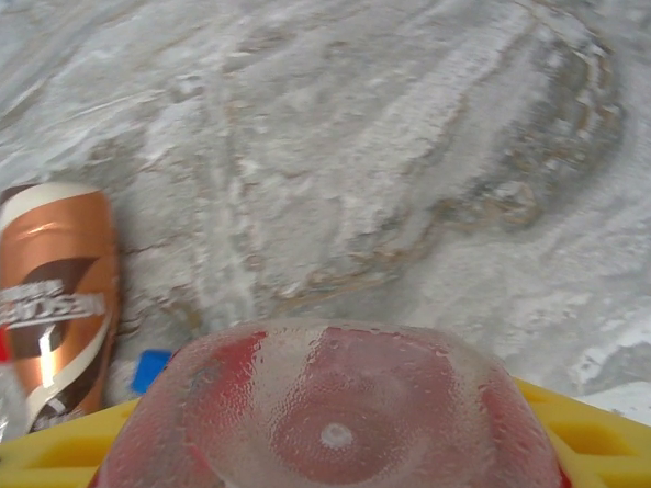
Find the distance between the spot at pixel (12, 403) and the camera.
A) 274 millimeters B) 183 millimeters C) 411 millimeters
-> A)
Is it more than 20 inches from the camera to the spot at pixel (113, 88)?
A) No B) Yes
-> A)
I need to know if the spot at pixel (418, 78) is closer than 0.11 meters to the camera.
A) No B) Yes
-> A)
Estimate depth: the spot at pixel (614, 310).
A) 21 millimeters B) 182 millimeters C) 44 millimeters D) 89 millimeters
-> B)
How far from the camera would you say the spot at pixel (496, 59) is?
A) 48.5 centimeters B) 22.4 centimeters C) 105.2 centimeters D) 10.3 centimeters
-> B)
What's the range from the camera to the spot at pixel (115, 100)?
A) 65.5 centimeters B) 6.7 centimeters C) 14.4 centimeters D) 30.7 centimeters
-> D)
